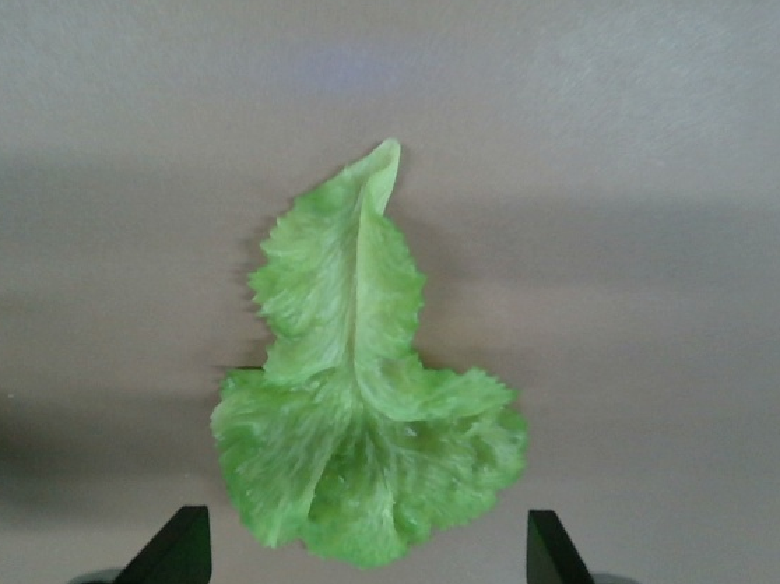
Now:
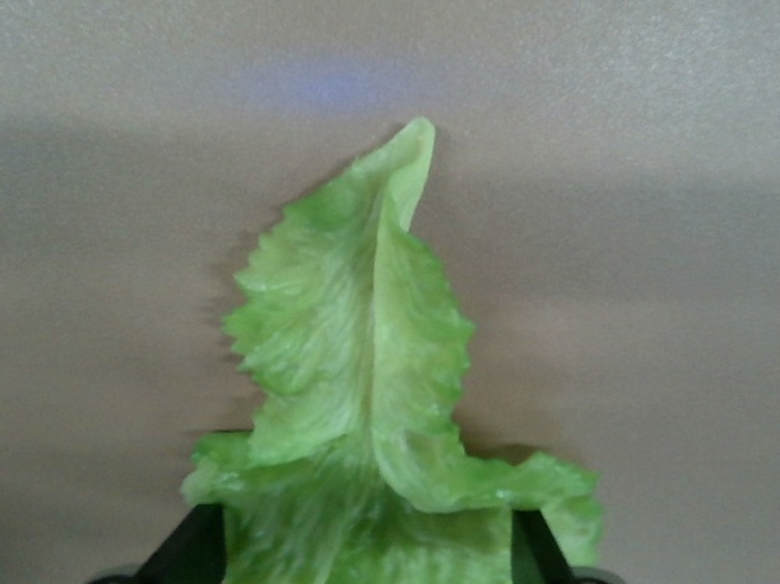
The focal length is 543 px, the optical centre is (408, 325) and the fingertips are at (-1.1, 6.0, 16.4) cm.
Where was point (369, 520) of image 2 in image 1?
[352, 437]
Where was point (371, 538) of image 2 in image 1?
[354, 451]
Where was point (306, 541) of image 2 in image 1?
[305, 449]
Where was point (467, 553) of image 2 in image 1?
[427, 460]
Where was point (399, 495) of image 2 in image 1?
[375, 410]
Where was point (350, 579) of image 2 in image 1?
[338, 484]
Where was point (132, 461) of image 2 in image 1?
[174, 390]
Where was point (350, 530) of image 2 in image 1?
[338, 445]
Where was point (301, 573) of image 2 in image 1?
[300, 472]
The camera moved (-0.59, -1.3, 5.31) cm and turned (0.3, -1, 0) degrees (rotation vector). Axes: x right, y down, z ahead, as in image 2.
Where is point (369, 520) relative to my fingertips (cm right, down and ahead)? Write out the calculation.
Match in image 1: (352, 437)
Lens distortion: small
Corrected for the turn = (352, 437) rotated by (-0.3, 1, 0) degrees = (362, 440)
Parallax in y = 440 - 520 = -80 px
Pixels from centre = 440 - 325 = 115 px
Depth = (focal length * move down - pixels from centre * move ahead) / parallax = (543 * (-1.3) - 115 * 5.31) / (-80) = (-705.9 - 610.65) / (-80) = -1316.55 / (-80) = 16.5 cm
Right of the camera = (x - centre x) * depth / focal length = (369 - 408) * 16.5 / 543 = -1.2 cm
Down from the camera = (y - centre y) * depth / focal length = (520 - 325) * 16.5 / 543 = 5.9 cm
Offset = (right, down, depth) - fingertips = (-1.2, 5.9, 16.5) - (-1.1, 6.0, 16.4) = (-0.1, -0.1, 0.1) cm
Between the fingers? yes
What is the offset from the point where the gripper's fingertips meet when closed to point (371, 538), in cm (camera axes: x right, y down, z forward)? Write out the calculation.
Match in image 1: (354, 451)
Lens distortion: small
Corrected for the turn = (354, 451) rotated by (-0.3, 1, 0) degrees = (363, 454)
Parallax in y = 454 - 538 = -84 px
Pixels from centre = 454 - 325 = 129 px
Depth = (focal length * move down - pixels from centre * move ahead) / parallax = (543 * (-1.3) - 129 * 5.31) / (-84) = (-705.9 - 684.99) / (-84) = -1390.89 / (-84) = 16.6 cm
Right of the camera = (x - centre x) * depth / focal length = (371 - 408) * 16.6 / 543 = -1.1 cm
Down from the camera = (y - centre y) * depth / focal length = (538 - 325) * 16.6 / 543 = 6.5 cm
Offset = (right, down, depth) - fingertips = (-1.1, 6.5, 16.6) - (-1.1, 6.0, 16.4) = (0.0, 0.5, 0.2) cm
Between the fingers? yes
